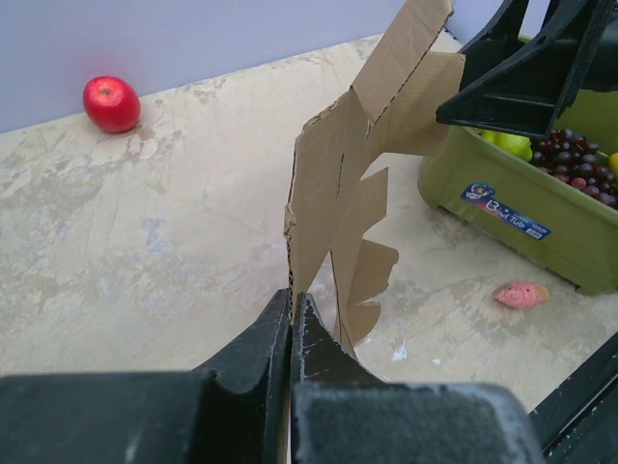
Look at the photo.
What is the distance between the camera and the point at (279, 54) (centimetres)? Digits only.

71.6

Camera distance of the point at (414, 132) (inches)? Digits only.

12.4

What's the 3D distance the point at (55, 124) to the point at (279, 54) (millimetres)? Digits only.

401

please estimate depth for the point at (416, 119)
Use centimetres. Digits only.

31.1

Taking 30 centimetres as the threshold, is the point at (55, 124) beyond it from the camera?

yep

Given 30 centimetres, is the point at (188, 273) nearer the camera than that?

nope

